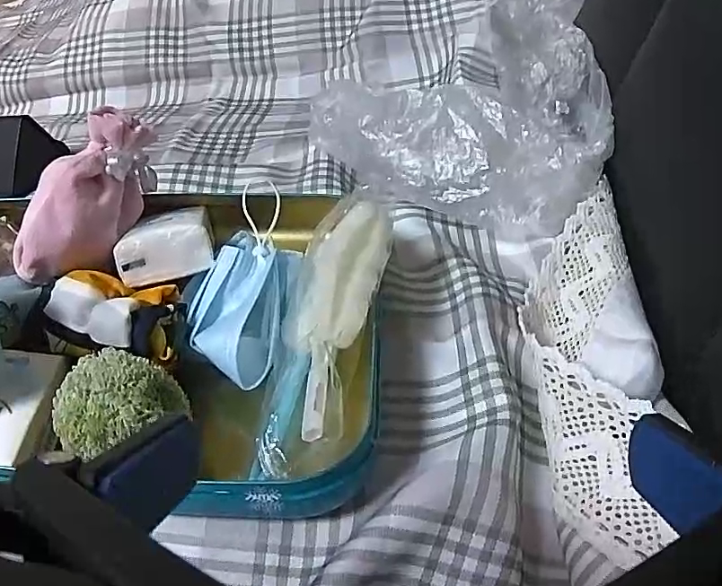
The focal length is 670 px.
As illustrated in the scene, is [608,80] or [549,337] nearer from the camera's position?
[549,337]

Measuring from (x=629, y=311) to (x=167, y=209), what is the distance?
0.931 feet

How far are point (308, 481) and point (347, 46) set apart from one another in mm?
490

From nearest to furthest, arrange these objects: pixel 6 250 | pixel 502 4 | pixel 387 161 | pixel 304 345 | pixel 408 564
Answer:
pixel 408 564 < pixel 304 345 < pixel 6 250 < pixel 387 161 < pixel 502 4

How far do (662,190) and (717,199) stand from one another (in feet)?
0.17

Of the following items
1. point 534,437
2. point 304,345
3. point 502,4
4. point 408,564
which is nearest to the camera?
point 408,564

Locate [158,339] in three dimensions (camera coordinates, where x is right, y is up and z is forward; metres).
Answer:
(-0.098, -0.023, 0.313)

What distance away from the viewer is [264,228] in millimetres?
421

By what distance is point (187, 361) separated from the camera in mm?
346

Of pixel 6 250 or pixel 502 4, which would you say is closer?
pixel 6 250

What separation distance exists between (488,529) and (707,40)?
1.038ft

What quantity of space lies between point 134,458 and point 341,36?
60.2 centimetres

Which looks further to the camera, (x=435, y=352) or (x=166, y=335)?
(x=435, y=352)

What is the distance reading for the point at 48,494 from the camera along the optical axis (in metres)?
0.08

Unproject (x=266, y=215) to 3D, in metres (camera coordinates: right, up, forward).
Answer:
(-0.060, 0.048, 0.416)

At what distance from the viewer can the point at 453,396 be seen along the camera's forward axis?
12.97 inches

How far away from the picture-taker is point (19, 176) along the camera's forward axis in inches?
19.04

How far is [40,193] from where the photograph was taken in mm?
344

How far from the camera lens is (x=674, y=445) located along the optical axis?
105 millimetres

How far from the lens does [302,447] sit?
0.29 m

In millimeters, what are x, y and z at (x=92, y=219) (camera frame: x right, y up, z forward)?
(-149, 39, 348)

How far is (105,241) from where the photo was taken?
358 millimetres

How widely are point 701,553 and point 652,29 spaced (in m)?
0.46
